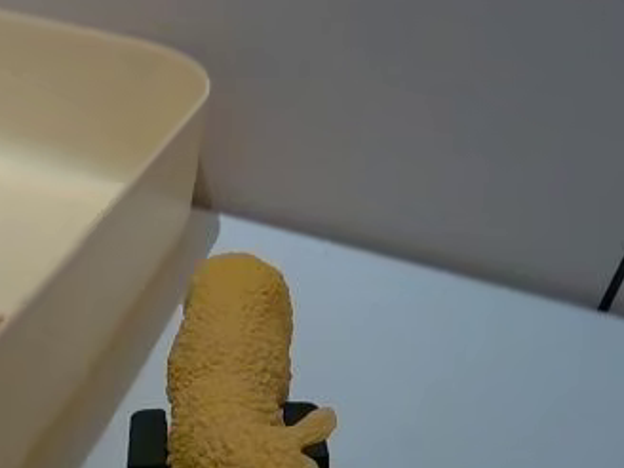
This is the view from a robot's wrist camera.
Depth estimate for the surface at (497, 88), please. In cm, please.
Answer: Maybe 33.9 centimetres.
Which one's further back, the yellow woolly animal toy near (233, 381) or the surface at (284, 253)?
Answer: The surface at (284, 253) is the farther one.
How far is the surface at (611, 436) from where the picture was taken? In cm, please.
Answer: Close to 30.7 centimetres.
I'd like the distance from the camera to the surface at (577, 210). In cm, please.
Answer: Its depth is about 35.8 centimetres.
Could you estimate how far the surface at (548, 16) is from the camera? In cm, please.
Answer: Maybe 31.8 centimetres.
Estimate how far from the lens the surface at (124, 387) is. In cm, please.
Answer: The depth is 28.4 centimetres.
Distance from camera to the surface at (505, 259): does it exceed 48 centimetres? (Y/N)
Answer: N
